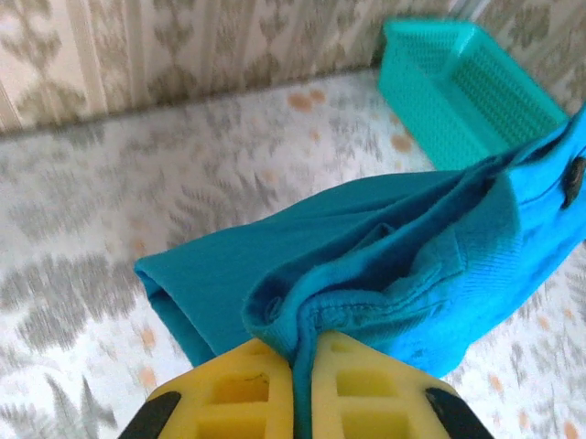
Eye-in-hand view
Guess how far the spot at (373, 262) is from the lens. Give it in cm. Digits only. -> 9.7
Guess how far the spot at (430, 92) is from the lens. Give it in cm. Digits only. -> 53.4
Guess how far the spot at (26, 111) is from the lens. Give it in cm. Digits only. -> 38.9
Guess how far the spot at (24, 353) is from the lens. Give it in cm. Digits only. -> 29.9
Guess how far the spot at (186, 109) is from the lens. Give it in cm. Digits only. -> 48.8
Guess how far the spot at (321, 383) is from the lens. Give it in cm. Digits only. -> 6.5
